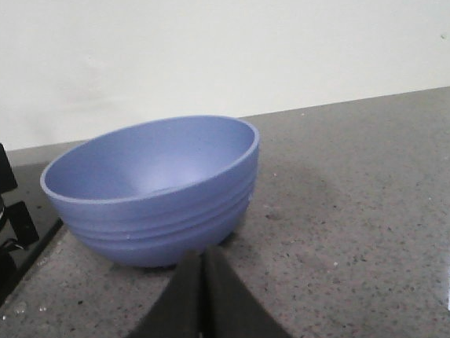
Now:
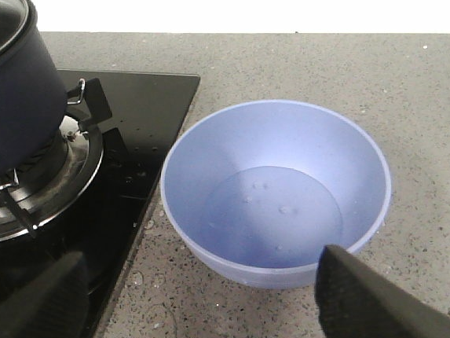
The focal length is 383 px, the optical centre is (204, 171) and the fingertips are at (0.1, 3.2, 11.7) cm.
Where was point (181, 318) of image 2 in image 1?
[68, 329]
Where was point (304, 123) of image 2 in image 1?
[191, 135]
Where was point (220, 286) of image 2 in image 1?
[117, 292]
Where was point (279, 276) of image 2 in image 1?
[154, 201]
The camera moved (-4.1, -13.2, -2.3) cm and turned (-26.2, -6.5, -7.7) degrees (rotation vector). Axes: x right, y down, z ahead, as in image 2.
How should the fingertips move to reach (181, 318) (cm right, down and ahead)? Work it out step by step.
Same point in image 1: (68, 329)
Lens distortion: small
With the camera's turn undone = (68, 329) rotated by (26.2, 6.5, 7.7) degrees = (116, 129)
Shift in y = 129 - 318 = -189 px
Pixels from centre = 129 - 171 = -42 px
Depth = (focal length * move down - pixels from centre * move ahead) / shift = (383 * (-13.2) - (-42) * (-2.3)) / (-189) = (-5055.6 - 96.6) / (-189) = -5152.2 / (-189) = 27.3 cm
Right of the camera = (x - centre x) * depth / focal length = (181 - 204) * 27.3 / 383 = -1.6 cm
Down from the camera = (y - centre y) * depth / focal length = (318 - 171) * 27.3 / 383 = 10.5 cm
From the fingertips = (right, down, depth) - fingertips = (-1.6, 10.5, 27.3) - (0.1, 3.2, 11.7) = (-1.7, 7.3, 15.6) cm
Between the fingers? no
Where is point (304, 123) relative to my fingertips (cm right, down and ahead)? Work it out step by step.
Same point in image 1: (191, 135)
Lens distortion: small
With the camera's turn undone = (191, 135) rotated by (26.2, 6.5, 7.7) degrees = (256, -63)
Shift in y = -63 - 123 = -186 px
Pixels from centre = -63 - 171 = -234 px
Depth = (focal length * move down - pixels from centre * move ahead) / shift = (383 * (-13.2) - (-234) * (-2.3)) / (-186) = (-5055.6 - 538.2) / (-186) = -5593.8 / (-186) = 30.1 cm
Right of the camera = (x - centre x) * depth / focal length = (304 - 204) * 30.1 / 383 = 7.9 cm
Down from the camera = (y - centre y) * depth / focal length = (123 - 171) * 30.1 / 383 = -3.8 cm
From the fingertips = (right, down, depth) - fingertips = (7.9, -3.8, 30.1) - (0.1, 3.2, 11.7) = (7.8, -7.0, 18.4) cm
Between the fingers? no
